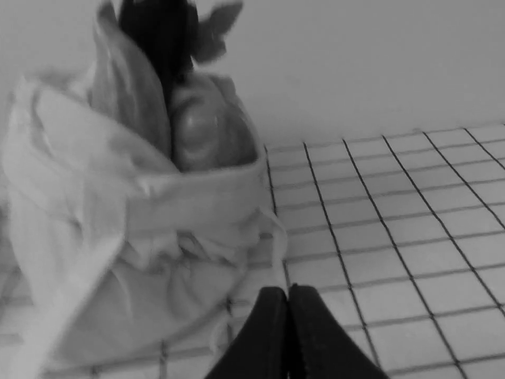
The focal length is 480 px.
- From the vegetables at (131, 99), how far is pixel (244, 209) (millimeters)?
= 102
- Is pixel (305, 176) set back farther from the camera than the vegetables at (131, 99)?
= yes
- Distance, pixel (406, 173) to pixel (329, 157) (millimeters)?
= 90
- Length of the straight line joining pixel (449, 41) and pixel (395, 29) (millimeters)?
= 63
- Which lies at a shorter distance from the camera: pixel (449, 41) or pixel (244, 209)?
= pixel (244, 209)
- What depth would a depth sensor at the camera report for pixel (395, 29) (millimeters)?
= 518
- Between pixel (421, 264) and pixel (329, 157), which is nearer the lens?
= pixel (421, 264)
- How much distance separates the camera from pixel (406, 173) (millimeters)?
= 491
